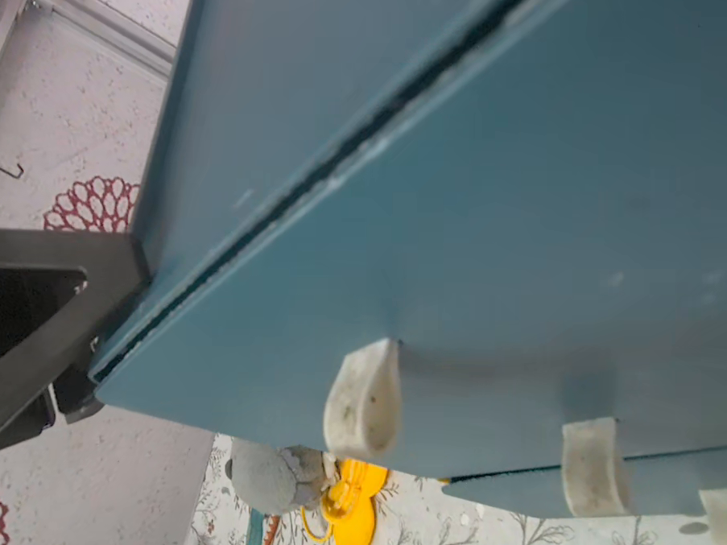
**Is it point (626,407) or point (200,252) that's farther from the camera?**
Point (626,407)

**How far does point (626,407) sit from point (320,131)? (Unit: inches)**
4.1 inches

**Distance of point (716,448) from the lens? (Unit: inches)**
6.3 inches

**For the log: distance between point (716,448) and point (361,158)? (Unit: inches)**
5.5 inches

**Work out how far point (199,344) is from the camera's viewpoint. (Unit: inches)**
4.9 inches

